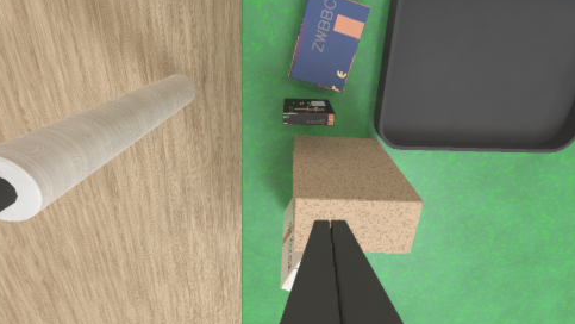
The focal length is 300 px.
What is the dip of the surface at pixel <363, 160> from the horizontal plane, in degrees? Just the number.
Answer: 90
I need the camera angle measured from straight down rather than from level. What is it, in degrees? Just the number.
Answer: 24
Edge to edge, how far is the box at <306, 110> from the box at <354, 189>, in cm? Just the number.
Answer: 3.1
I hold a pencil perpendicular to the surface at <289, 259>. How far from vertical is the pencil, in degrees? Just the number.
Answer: 90
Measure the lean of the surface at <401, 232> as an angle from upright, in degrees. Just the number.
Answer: 90
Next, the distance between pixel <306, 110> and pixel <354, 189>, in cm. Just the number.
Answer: 9.9
